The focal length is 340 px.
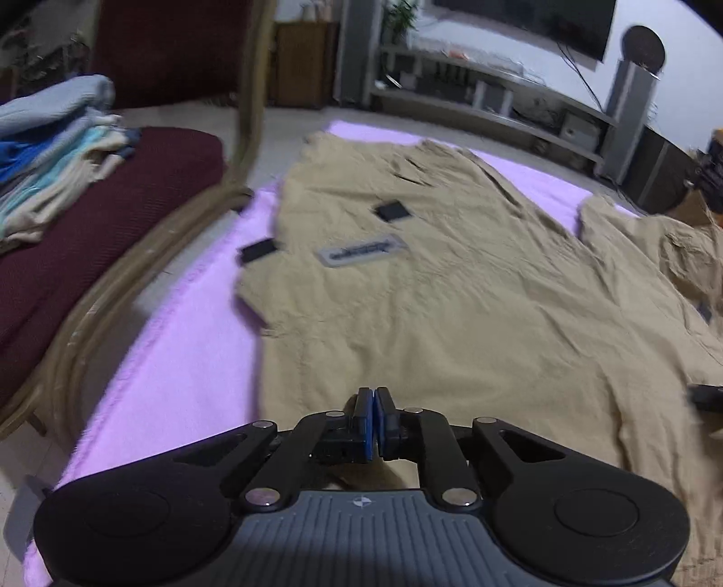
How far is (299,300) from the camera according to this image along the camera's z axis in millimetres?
207

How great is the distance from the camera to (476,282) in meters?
0.242

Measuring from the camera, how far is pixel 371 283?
226 mm

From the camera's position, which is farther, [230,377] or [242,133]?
[242,133]

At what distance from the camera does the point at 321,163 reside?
13.92 inches

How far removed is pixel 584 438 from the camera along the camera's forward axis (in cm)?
15.8

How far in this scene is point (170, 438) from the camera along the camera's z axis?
137mm

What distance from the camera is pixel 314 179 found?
32.2cm

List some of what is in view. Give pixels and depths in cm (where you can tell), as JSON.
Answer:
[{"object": "low TV shelf", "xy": [497, 99], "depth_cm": 165.3}, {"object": "dark red chair", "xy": [113, 216], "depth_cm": 18.5}, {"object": "tall speaker", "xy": [633, 90]}, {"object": "pink blanket", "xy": [180, 361], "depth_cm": 16.7}]

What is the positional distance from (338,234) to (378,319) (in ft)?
0.314

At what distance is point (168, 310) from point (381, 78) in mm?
2273

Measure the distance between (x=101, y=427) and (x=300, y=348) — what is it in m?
0.123

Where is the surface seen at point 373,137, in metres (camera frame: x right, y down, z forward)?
(0.014, -0.269, 0.445)

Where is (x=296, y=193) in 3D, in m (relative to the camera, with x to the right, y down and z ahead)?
(-0.064, -0.120, 0.299)

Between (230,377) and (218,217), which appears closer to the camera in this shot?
(230,377)

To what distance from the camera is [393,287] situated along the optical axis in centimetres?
22.5

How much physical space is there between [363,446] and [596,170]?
2562 mm
